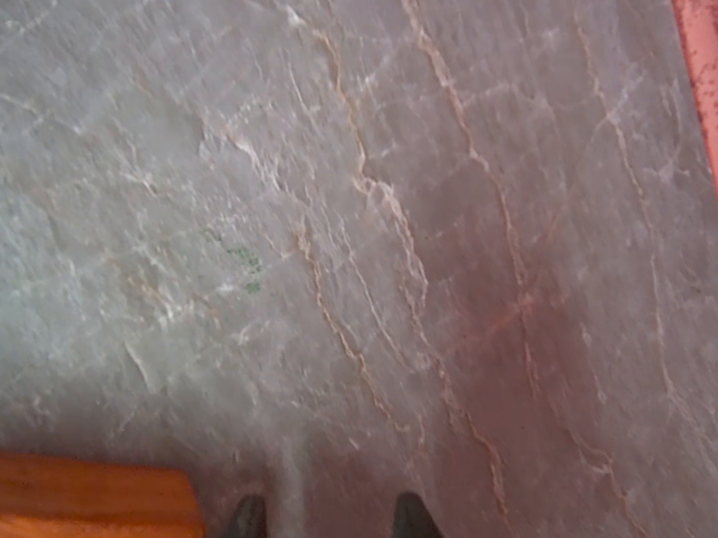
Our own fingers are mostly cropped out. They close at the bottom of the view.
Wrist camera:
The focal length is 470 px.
**Question:** The orange-brown wedge at <36, 532>, left of the hand or right of it?
**Answer:** Left

**Question:** i need the depth for the orange-brown wedge at <36, 532>
**Answer:** Approximately 7.7 cm

